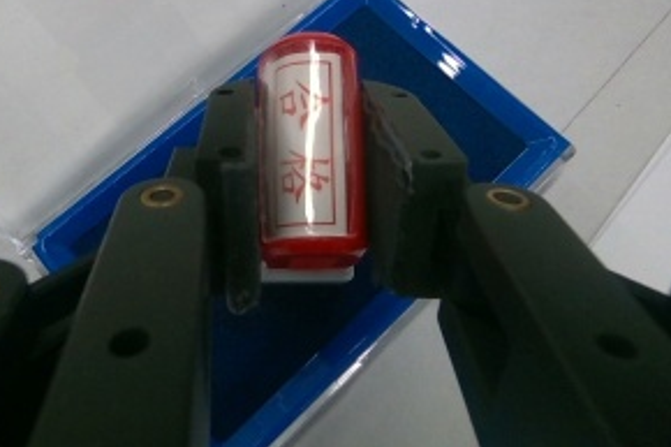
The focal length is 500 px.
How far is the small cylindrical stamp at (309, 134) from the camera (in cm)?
10.6
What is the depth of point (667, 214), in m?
0.149
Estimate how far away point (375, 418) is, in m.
0.136
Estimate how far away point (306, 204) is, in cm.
9.8
